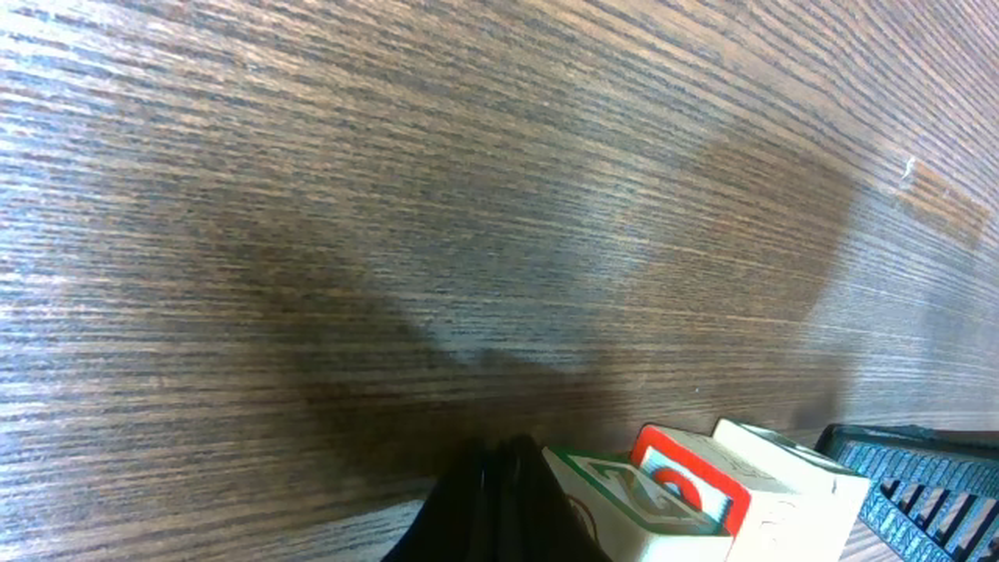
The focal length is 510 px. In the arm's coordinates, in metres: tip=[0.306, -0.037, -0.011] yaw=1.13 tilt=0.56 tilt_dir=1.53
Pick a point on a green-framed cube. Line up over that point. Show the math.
Green-framed cube: at (626, 503)
Spot straight below the gripper: (483, 448)
Offset right in the picture ≈ 0.019 m
Offset up in the picture ≈ -0.007 m
Picture right, in the arm's axes = (cos(yaw), sin(yaw)) = (cos(1.13), sin(1.13)) = (0.427, 0.904)
Picture up, in the arm's axes = (-sin(yaw), cos(yaw)) = (-0.904, 0.427)
Move = offset right · picture right + offset up · picture up = 0.019 · (0.427, 0.904) + (-0.007) · (-0.904, 0.427) = (0.014, 0.014) m
Target = tip + move = (0.306, -0.037) + (0.014, 0.014) = (0.320, -0.023) m
Distance to move = √(0.014² + 0.014²) = 0.01980 m
Lined up before the move (within 0.02 m)? 0.01980 < 0.02, so yes
